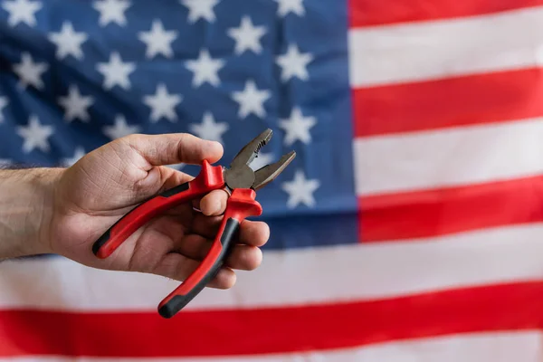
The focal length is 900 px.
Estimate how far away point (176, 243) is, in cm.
74.0
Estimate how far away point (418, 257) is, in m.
0.833
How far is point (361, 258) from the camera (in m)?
0.835
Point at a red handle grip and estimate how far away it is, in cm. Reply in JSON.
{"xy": [157, 207], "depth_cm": 68.2}
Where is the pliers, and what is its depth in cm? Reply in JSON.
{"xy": [199, 188], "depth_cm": 68.4}
